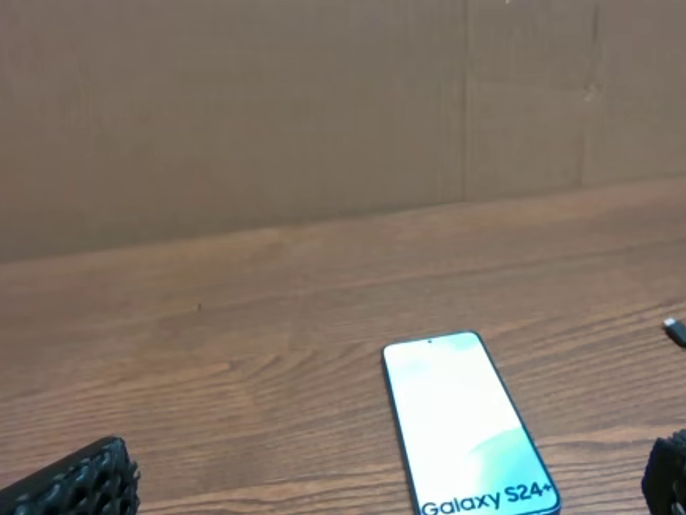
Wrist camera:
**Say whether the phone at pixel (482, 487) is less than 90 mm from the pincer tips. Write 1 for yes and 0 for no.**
0

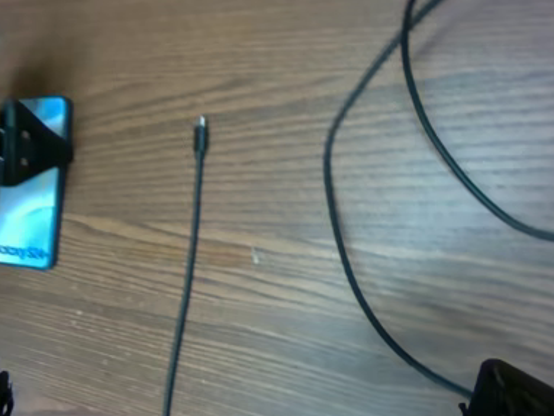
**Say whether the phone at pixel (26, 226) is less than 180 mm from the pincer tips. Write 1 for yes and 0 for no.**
0

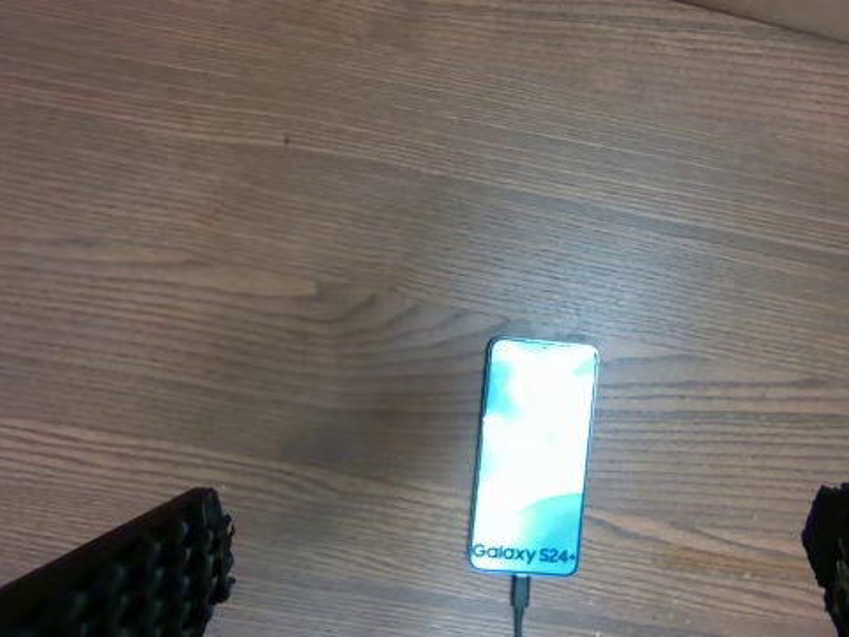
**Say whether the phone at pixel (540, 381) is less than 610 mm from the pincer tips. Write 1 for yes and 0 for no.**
1

